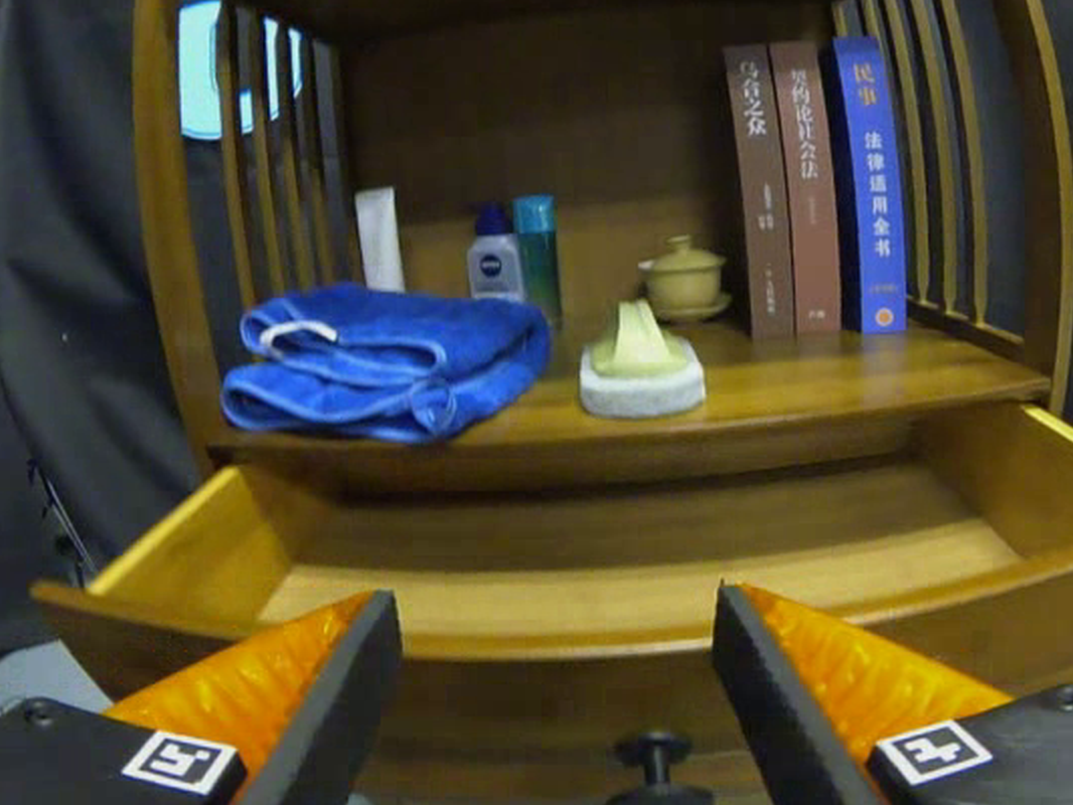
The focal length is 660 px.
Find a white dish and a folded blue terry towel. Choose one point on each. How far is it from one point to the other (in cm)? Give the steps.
White dish: pixel (641, 365), depth ≈ 36.8 cm
Folded blue terry towel: pixel (381, 359), depth ≈ 38.9 cm
Gap across the image ≈ 15.3 cm
Depth gap = 38.9 − 36.8 = 2.1 cm
Straight-line distance = √(gap across the image² + depth gap²) = √(15.3² + 2.1²) = 15.4 cm
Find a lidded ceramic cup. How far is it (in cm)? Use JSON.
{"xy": [685, 278], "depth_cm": 57.2}
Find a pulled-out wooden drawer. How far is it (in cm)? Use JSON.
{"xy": [643, 596], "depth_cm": 36.1}
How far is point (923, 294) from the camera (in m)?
0.499
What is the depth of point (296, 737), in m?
0.079
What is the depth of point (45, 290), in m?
0.997
